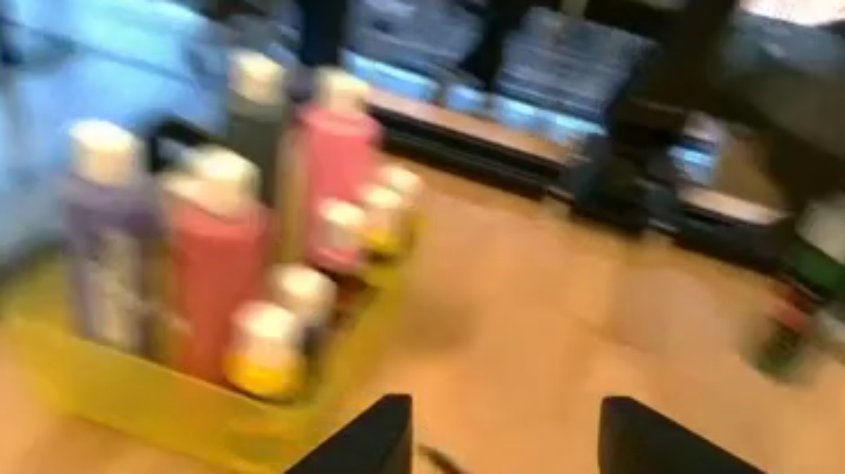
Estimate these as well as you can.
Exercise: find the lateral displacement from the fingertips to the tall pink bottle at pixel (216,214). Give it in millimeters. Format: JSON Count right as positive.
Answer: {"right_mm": -121}
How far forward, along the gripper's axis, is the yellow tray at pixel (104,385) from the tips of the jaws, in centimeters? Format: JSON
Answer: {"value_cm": 26.5}
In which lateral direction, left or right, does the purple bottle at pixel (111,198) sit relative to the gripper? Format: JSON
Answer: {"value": "left"}
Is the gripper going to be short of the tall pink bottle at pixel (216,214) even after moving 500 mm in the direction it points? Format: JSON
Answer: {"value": false}
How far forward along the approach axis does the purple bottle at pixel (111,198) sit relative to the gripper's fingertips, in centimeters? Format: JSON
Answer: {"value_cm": 27.1}
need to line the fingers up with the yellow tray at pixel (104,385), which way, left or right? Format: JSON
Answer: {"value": "left"}
